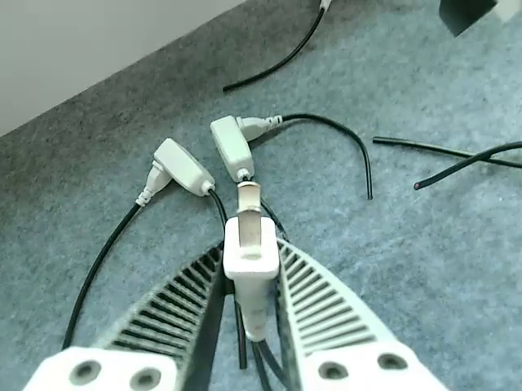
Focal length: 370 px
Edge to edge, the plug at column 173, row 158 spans 2.2 centimetres.
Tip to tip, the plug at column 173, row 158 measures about 5.5 centimetres.
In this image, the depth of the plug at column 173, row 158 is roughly 28.6 centimetres.
